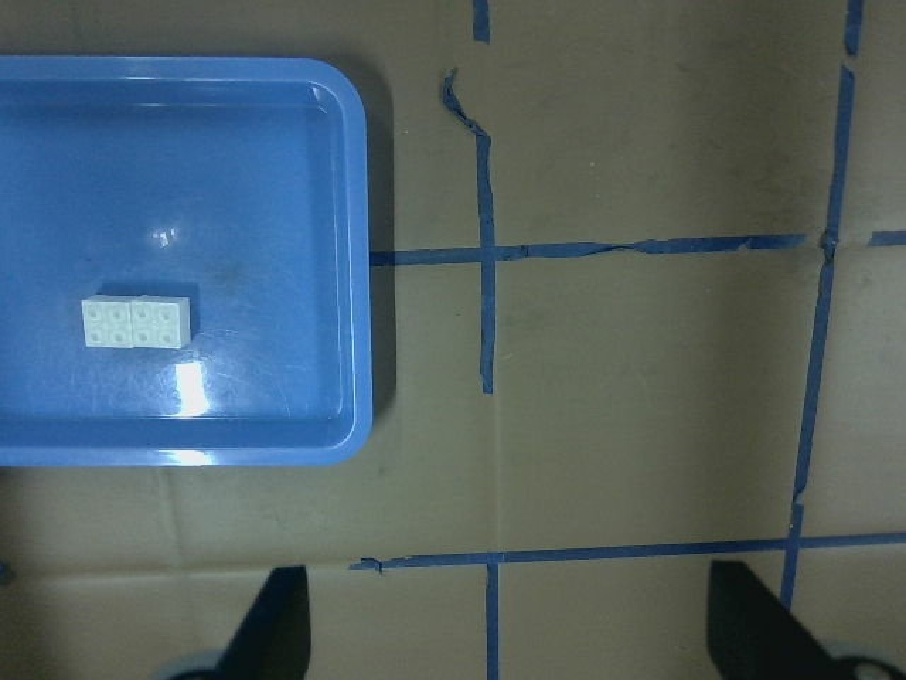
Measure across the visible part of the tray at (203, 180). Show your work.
Physical size ≈ 26.3 cm
Edge pixels: (186, 58), (186, 463)
Apparent size = 463 - 58 = 405 px
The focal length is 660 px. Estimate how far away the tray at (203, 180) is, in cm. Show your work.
Depth = focal length × physical size / apparent size = 660 × 26.3 / 405 = 42.9 cm
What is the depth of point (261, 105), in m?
0.422
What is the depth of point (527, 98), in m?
0.425
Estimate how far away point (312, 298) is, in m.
0.457
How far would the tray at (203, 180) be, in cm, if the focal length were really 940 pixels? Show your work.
Depth = focal length × physical size / apparent size = 940 × 26.3 / 405 = 61.0 cm
